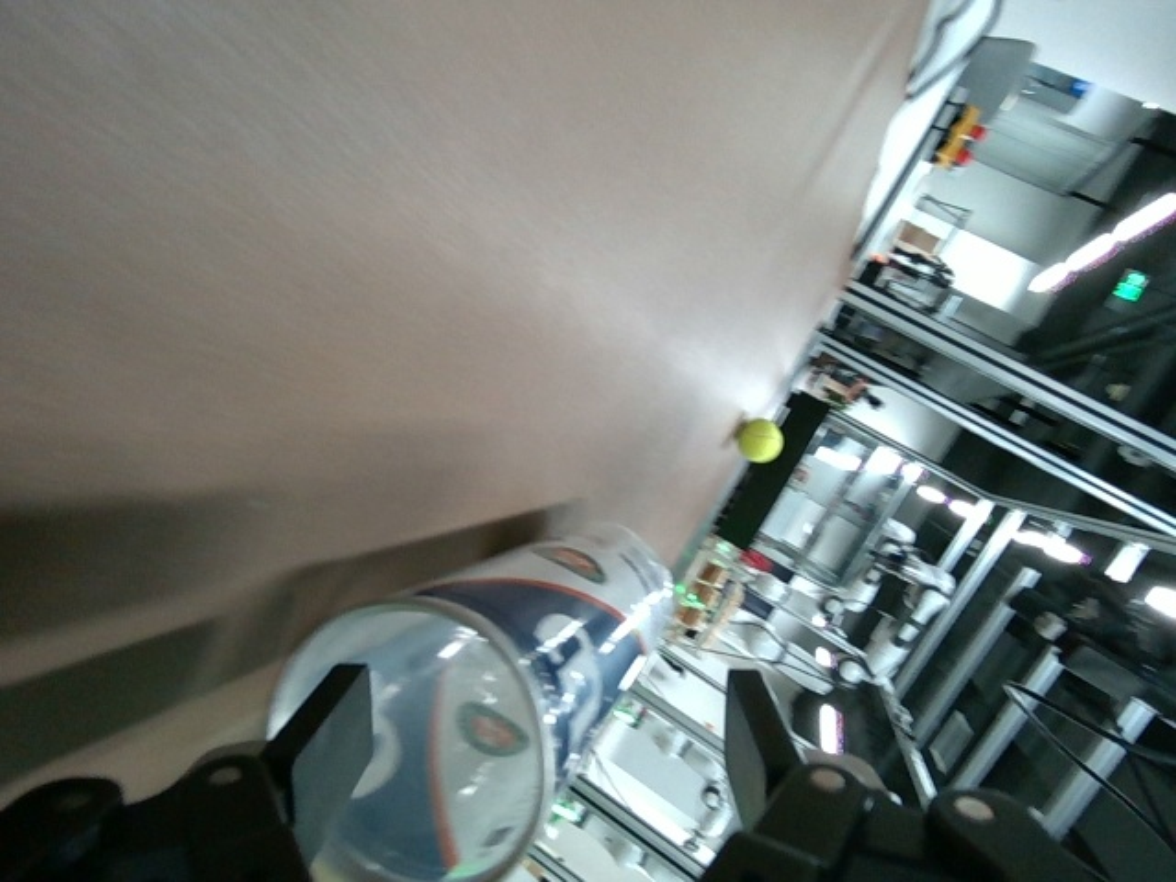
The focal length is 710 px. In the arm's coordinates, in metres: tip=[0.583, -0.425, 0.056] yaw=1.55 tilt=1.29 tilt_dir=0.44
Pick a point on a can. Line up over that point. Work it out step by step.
Can: pixel (500, 666)
Going straight down, the gripper lands at: (384, 603)
Gap right in the picture ≈ 0.004 m
Gap up in the picture ≈ -0.014 m
Picture right, in the arm's axes = (cos(yaw), sin(yaw)) = (cos(1.55), sin(1.55)) = (0.021, 1.000)
Picture up, in the arm's axes = (-sin(yaw), cos(yaw)) = (-1.000, 0.021)
Move = gap right * picture right + gap up * picture up = 0.004 * (0.021, 1.000) + (-0.014) * (-1.000, 0.021) = (0.014, 0.004) m
Goal = tip + move = (0.583, -0.425) + (0.014, 0.004) = (0.597, -0.421) m
Length of the move = sqrt(0.014^2 + 0.004^2) = 0.015 m
Lined up already (within 0.02 m)? 0.015 < 0.02, so yes
